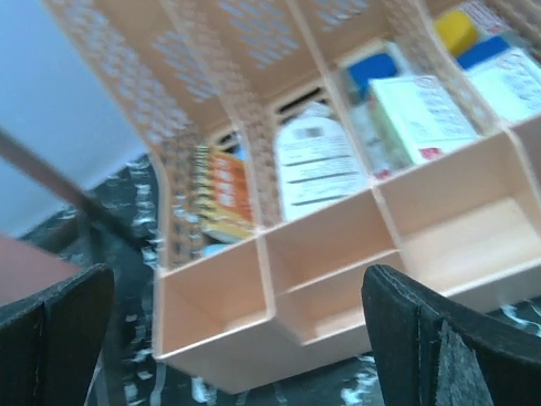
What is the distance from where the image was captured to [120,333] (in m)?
0.421

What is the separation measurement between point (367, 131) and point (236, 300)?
18.6 centimetres

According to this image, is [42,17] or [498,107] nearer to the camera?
[498,107]

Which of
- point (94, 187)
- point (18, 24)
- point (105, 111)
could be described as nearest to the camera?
point (18, 24)

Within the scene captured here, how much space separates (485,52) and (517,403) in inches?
14.68

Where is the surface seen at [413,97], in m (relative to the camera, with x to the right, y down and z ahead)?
(0.106, -0.078, 0.330)

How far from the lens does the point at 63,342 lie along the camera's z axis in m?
0.106

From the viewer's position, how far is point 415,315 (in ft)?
0.337

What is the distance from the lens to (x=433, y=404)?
9.3 centimetres

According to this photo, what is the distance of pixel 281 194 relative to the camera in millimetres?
375

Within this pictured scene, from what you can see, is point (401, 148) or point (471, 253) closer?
point (471, 253)

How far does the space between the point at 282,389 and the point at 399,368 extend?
0.722ft

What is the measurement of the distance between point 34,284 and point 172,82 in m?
0.248

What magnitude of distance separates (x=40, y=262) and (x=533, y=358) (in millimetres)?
373

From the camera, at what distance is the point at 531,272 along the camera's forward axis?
9.78 inches

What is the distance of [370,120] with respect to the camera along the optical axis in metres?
0.394

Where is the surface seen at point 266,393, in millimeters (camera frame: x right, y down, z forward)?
(-3, 141, 315)

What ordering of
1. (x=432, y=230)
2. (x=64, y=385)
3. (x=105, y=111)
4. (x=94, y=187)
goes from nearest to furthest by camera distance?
1. (x=64, y=385)
2. (x=432, y=230)
3. (x=105, y=111)
4. (x=94, y=187)

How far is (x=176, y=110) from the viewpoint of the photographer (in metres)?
0.471

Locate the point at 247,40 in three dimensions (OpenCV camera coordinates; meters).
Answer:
(-0.024, -0.168, 0.456)

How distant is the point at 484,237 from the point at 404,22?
0.206 m

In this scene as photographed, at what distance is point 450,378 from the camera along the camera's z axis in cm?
8.5

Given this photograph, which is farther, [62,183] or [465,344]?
[62,183]
